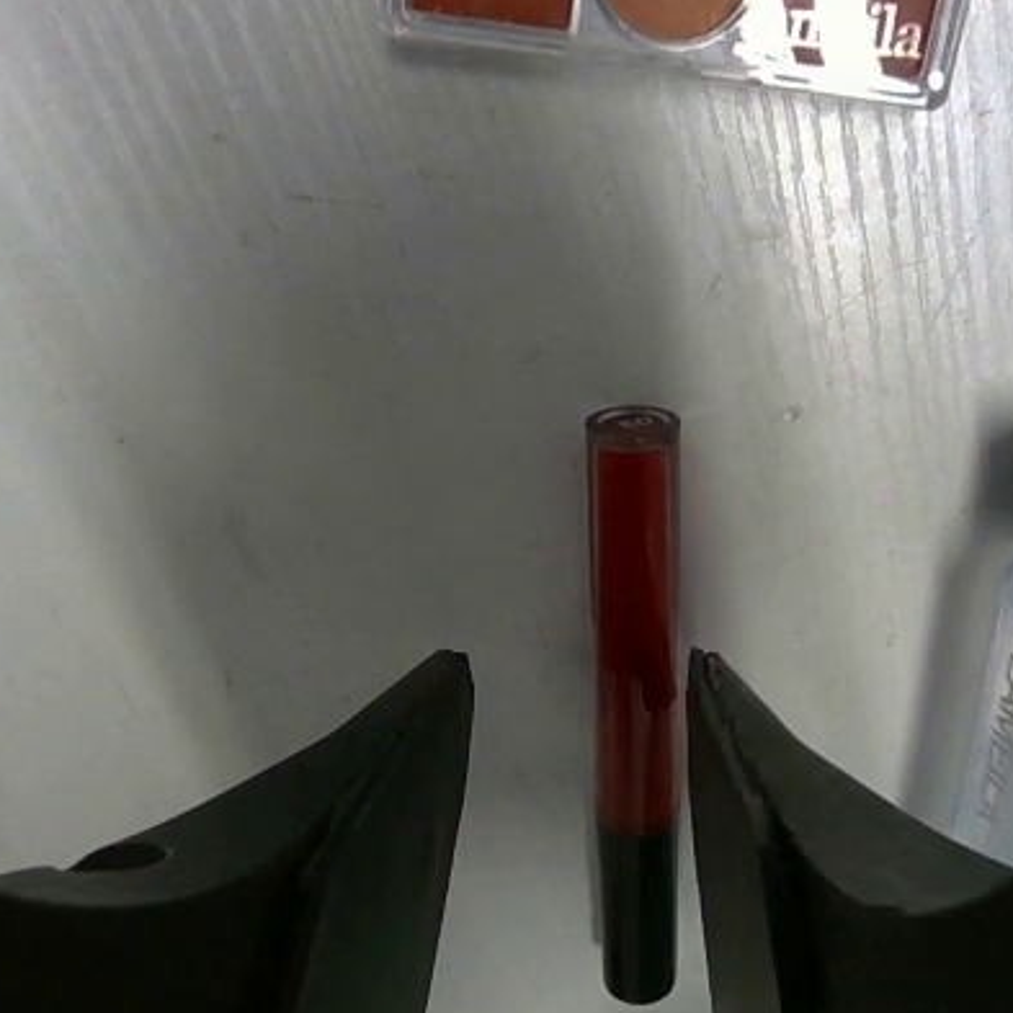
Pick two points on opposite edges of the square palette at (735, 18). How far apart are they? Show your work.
True size ≈ 6.7 cm
Endpoints: (393, 18), (962, 18)
Size in pixels = 962 - 393 = 569 px
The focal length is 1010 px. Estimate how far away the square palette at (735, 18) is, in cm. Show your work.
Distance = focal length · true size / size in pixels = 1010 · 6.7 / 569 = 11.9 cm
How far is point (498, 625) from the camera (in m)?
0.156
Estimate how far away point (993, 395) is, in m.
0.141
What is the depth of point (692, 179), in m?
0.128
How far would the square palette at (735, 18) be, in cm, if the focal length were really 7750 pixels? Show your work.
Distance = focal length · true size / size in pixels = 7750 · 6.7 / 569 = 91.3 cm
